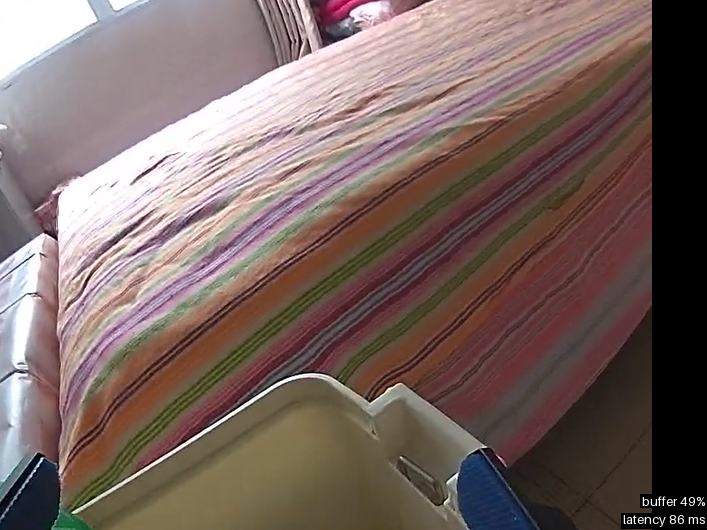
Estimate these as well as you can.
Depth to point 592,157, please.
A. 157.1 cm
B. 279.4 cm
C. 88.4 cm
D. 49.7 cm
D. 49.7 cm
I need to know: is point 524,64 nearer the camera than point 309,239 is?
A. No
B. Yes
A. No
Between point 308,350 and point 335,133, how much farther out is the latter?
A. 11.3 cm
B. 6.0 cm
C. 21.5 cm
C. 21.5 cm
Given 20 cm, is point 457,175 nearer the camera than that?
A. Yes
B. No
B. No
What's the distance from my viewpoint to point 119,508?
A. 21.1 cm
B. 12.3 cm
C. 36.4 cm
A. 21.1 cm
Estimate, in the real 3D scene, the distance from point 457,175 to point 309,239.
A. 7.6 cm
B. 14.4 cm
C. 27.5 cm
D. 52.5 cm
B. 14.4 cm
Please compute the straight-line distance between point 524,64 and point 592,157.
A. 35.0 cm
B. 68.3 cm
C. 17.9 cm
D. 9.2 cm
C. 17.9 cm
